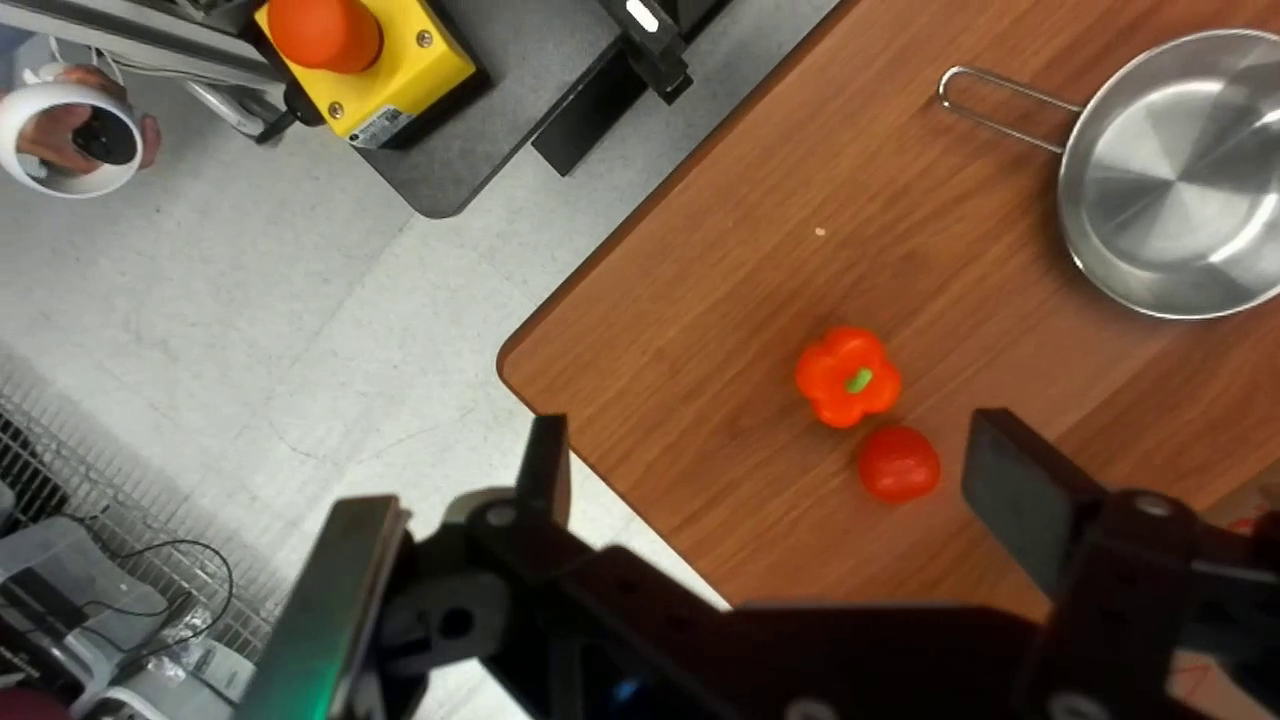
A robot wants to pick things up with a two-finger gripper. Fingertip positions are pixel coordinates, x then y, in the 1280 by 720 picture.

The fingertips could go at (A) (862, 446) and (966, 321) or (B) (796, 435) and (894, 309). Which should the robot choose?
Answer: B

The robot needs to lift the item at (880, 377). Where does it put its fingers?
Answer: [[785, 405], [901, 339]]

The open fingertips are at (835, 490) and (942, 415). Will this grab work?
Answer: Yes

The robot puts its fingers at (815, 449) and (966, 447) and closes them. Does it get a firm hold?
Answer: Yes

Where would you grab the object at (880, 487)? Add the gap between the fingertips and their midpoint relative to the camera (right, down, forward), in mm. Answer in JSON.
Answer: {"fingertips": [[840, 483], [937, 423]], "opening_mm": 62, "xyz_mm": [140, 53, 410]}

